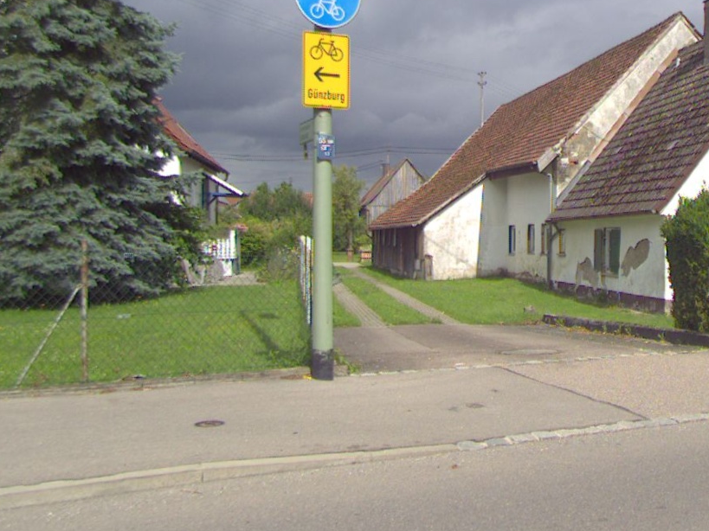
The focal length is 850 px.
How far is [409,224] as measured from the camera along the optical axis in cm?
3263

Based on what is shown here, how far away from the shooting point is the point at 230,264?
33.0 meters

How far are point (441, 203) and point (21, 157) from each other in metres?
15.5

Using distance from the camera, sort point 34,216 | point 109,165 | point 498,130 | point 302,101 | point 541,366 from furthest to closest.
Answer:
point 498,130 > point 109,165 > point 34,216 > point 541,366 > point 302,101

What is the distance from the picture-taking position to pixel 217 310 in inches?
645

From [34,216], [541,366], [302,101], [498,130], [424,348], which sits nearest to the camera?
[302,101]

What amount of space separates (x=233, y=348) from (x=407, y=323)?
4.65 m

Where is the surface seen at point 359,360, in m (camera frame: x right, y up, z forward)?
(0.08, -0.95, 9.08)

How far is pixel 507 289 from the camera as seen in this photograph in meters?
24.5

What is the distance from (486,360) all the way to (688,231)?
5074mm

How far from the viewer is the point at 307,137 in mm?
7496

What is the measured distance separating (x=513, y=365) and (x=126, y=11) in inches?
568

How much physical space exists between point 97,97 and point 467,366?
1231cm

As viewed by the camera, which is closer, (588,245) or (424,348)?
(424,348)

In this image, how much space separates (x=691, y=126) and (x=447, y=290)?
8.16 metres

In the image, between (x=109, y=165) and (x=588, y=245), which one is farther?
(x=588, y=245)

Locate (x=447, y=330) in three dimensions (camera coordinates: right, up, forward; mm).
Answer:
(1454, -965, 13067)

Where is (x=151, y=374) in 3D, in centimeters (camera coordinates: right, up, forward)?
(-196, -104, 899)

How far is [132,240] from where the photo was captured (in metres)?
19.9

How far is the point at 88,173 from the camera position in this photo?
62.9 ft

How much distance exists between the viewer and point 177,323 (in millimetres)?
14284

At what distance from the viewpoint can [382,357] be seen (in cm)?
924

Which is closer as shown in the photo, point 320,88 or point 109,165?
point 320,88
